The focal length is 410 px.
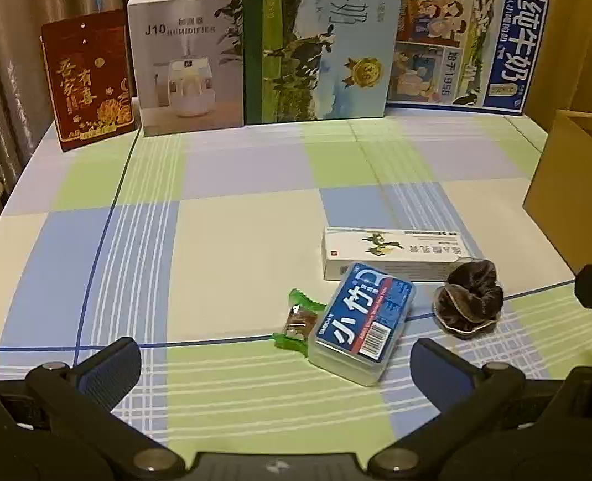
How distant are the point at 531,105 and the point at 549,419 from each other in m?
0.90

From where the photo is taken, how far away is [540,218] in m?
0.41

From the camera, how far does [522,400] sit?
3.14 inches

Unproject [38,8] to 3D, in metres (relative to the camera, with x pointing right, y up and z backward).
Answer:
(-0.858, 0.790, -1.029)

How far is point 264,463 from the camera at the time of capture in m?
0.06

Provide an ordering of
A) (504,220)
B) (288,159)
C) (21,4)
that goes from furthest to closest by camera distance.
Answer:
(21,4) > (288,159) > (504,220)

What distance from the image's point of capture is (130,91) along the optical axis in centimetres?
47.5

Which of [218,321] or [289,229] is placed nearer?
[218,321]

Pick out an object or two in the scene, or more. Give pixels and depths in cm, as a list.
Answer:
- green-wrapped candy (299, 319): 29.8 cm
- checked tablecloth (243, 244): 37.3 cm
- blue label (363, 322): 27.9 cm
- white carton (398, 254): 33.3 cm
- red box (87, 77): 43.1 cm
- green milk carton (320, 22): 45.5 cm

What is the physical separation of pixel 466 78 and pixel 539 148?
6.30 inches

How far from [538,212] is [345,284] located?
27.0 cm

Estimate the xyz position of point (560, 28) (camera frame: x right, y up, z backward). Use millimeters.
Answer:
(550, 433, -638)

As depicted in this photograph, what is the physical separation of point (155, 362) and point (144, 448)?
0.768ft

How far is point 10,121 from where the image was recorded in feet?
4.04

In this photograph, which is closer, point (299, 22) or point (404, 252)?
point (404, 252)

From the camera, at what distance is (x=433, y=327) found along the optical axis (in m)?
0.32

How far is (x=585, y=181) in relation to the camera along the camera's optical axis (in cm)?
32.9

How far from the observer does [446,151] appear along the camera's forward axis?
1.698ft
